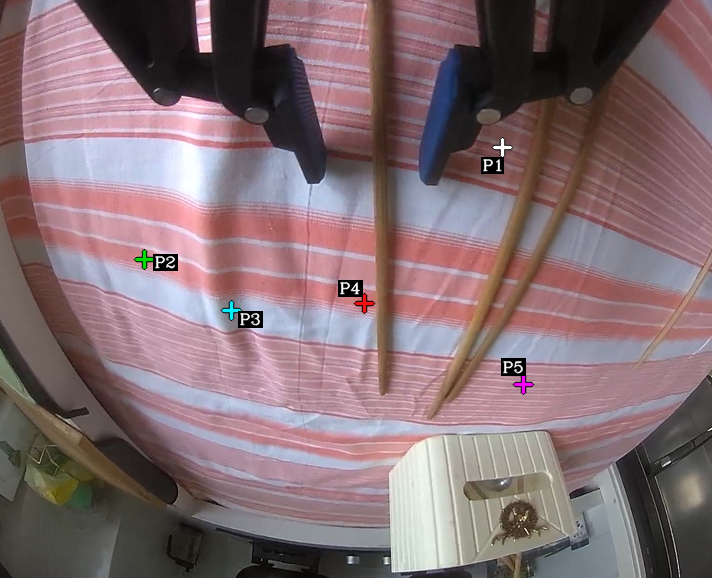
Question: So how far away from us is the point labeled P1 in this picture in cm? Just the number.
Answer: 11

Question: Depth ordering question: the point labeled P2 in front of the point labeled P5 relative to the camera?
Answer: Yes

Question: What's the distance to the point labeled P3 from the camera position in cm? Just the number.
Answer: 17

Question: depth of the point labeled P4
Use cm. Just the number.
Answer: 17

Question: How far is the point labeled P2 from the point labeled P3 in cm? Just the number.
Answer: 6

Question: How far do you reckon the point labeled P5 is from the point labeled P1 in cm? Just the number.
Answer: 18

